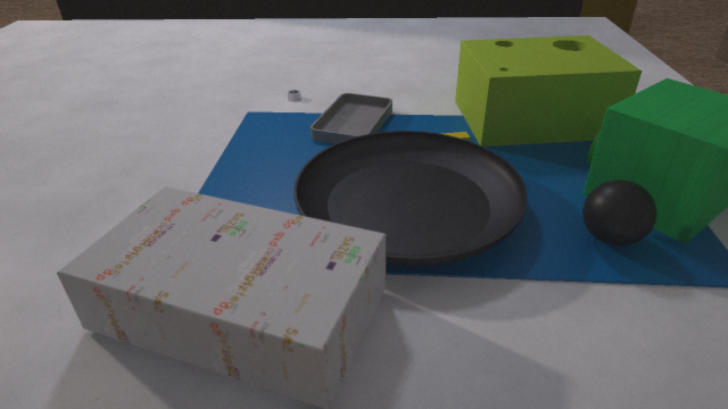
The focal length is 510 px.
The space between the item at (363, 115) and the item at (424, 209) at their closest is 1.5 centimeters.
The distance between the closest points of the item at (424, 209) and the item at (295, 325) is 0.7 centimeters.
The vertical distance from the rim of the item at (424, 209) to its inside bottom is 1.7 centimeters.
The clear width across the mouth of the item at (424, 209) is 16.0 centimeters.
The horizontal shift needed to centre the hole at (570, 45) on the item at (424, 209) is 23.1 centimeters.
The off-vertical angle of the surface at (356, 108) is 89 deg.
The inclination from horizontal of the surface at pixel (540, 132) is 90 deg.
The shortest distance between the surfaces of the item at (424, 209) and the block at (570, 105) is 3.1 centimeters.
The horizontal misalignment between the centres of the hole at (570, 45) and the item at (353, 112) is 20.4 centimeters.
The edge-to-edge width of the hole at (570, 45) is 3.2 centimeters.
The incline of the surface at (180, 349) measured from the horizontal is 90 deg.
